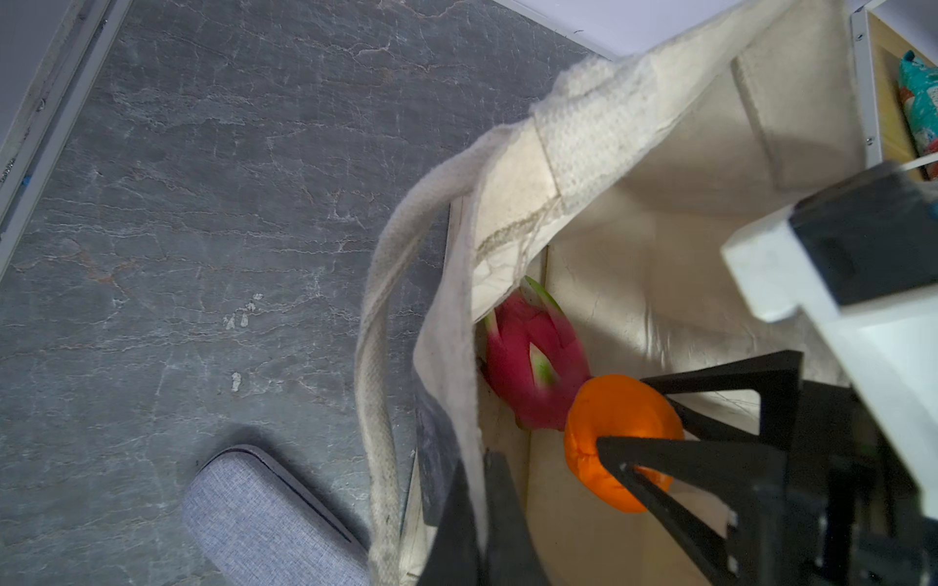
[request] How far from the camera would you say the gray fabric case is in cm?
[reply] 23.7 cm from the camera.
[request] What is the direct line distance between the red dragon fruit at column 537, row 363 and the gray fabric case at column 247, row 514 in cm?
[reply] It's about 23.6 cm.
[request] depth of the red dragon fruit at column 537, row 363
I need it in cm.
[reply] About 26.4 cm from the camera.
